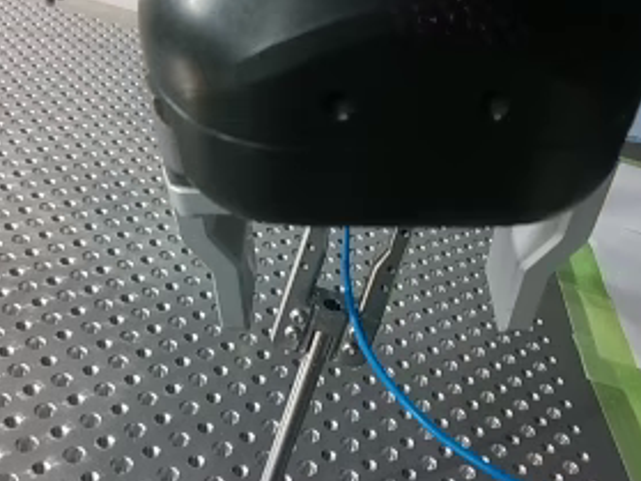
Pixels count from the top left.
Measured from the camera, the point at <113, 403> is 12.6 inches away.
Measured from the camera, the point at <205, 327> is 15.1 inches away.
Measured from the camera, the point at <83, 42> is 27.4 inches away.
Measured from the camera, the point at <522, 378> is 16.4 inches away.
